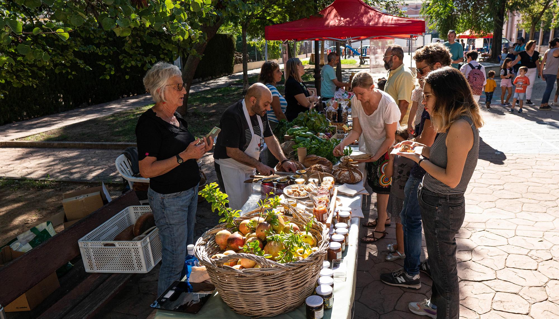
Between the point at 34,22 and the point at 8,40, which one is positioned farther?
the point at 34,22

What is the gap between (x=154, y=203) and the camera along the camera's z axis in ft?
9.57

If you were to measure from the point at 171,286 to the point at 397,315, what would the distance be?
2.02m

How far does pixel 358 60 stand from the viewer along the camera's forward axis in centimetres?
3731

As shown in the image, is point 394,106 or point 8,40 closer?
point 8,40

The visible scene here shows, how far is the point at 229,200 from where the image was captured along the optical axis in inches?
158

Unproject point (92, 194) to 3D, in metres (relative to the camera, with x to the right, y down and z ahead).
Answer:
(-2.41, 0.45, 4.75)

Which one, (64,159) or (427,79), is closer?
(427,79)

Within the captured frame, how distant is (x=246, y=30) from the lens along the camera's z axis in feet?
55.3

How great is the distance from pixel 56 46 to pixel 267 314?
29.4ft

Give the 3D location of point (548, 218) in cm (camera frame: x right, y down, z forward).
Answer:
(346, 76, 473)

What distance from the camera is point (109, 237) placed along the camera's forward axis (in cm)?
389

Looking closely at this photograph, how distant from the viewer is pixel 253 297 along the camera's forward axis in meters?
1.87

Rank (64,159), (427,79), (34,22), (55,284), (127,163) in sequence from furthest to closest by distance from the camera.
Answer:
(64,159)
(34,22)
(127,163)
(55,284)
(427,79)

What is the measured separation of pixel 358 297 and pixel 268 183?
4.51ft

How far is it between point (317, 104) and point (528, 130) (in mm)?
5268

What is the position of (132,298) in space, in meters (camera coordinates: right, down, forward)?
(-1.47, 1.39, 3.67)

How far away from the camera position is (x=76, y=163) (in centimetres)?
821

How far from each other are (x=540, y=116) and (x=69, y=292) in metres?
11.6

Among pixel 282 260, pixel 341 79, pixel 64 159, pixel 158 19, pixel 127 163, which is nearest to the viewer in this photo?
pixel 282 260

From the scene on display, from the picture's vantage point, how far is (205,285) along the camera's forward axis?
225 centimetres

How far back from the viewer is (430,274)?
378 cm

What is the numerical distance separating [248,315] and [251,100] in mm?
2164
